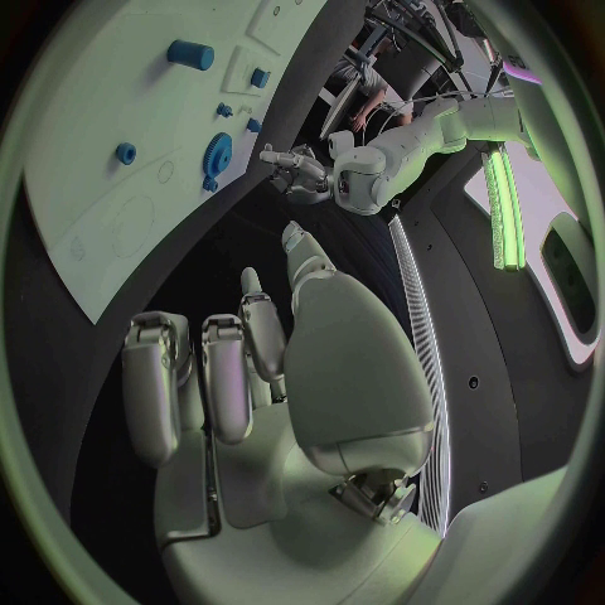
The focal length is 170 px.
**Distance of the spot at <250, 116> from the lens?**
23 cm or so.

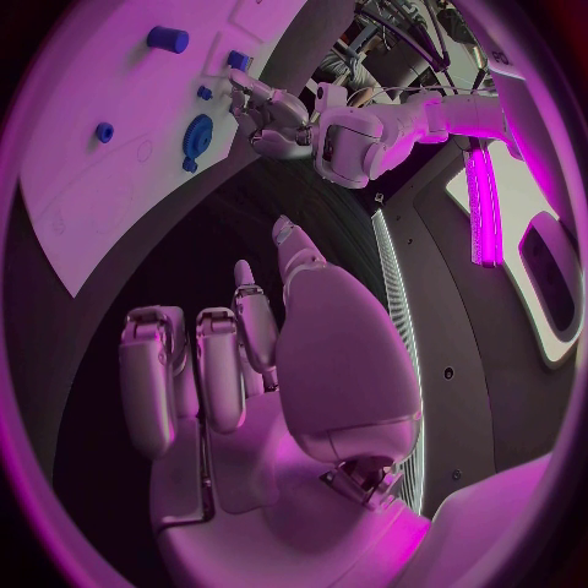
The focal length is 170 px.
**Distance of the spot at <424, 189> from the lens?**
174 cm or so.

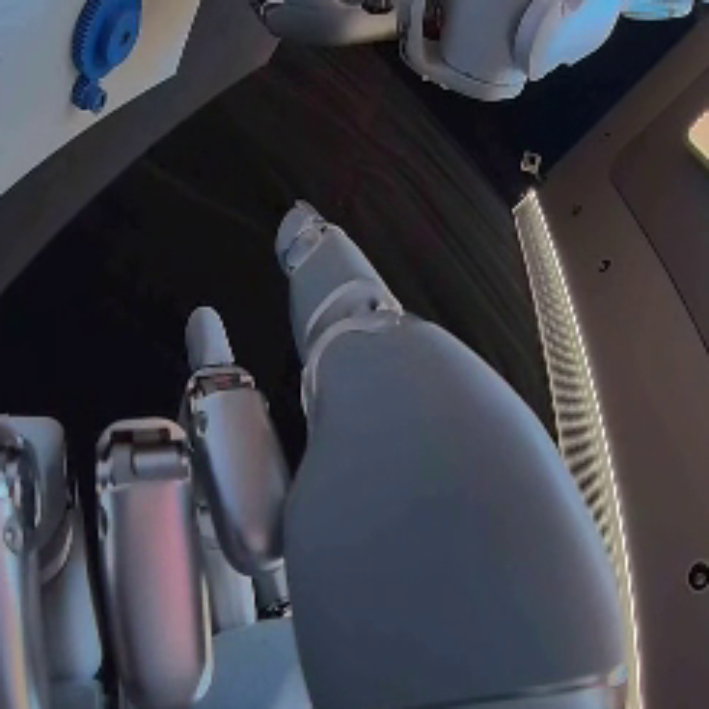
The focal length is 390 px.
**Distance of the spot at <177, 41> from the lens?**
31 cm or so.

